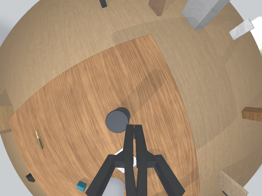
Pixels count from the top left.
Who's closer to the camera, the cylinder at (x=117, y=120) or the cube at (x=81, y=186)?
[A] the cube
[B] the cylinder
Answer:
[B] the cylinder
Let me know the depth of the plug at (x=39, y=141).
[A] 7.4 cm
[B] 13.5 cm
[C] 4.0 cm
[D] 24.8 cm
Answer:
[D] 24.8 cm
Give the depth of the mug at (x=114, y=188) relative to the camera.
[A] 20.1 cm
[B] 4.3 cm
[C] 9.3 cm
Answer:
[A] 20.1 cm
